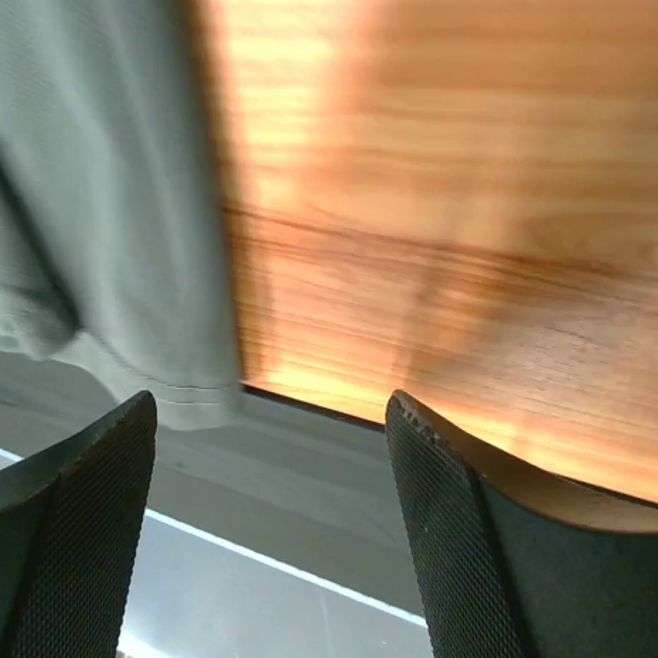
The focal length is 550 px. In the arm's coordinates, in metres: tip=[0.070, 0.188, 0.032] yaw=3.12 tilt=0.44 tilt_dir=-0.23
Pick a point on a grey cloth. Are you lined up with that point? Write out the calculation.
Grey cloth: at (92, 269)
Spot straight below the gripper: (299, 355)
Gap right in the picture ~ -0.062 m
Gap up in the picture ~ 0.018 m
Picture right, in the arm's axes = (cos(yaw), sin(yaw)) = (cos(3.12), sin(3.12)) = (-1.000, 0.022)
Picture up, in the arm's axes = (-sin(yaw), cos(yaw)) = (-0.022, -1.000)
Move = gap right * picture right + gap up * picture up = -0.062 * (-1.000, 0.022) + 0.018 * (-0.022, -1.000) = (0.062, -0.019) m
Target = tip + move = (0.070, 0.188) + (0.062, -0.019) = (0.132, 0.169) m
Distance to move = sqrt(0.062**2 + (-0.019)**2) = 0.065 m
Lined up (within 0.02 m)? 0.065 >= 0.02, so no
